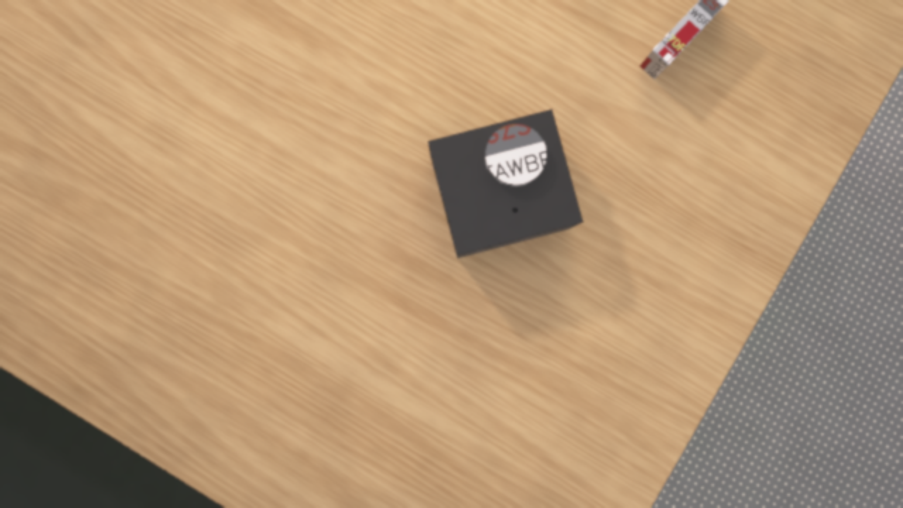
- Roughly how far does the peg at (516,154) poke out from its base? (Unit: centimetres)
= 1.0
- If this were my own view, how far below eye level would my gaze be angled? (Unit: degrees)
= 87
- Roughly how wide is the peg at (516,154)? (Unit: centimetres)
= 4.8
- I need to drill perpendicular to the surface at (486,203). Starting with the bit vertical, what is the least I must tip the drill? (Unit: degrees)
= 0
